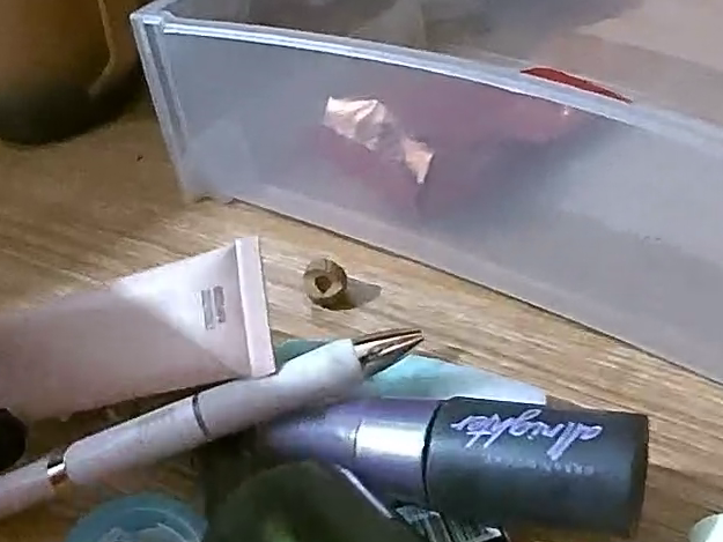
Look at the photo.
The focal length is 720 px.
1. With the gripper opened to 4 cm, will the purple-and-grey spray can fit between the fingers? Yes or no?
Yes
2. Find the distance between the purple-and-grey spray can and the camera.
Roughly 13.9 cm
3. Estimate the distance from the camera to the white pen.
Roughly 15.9 cm
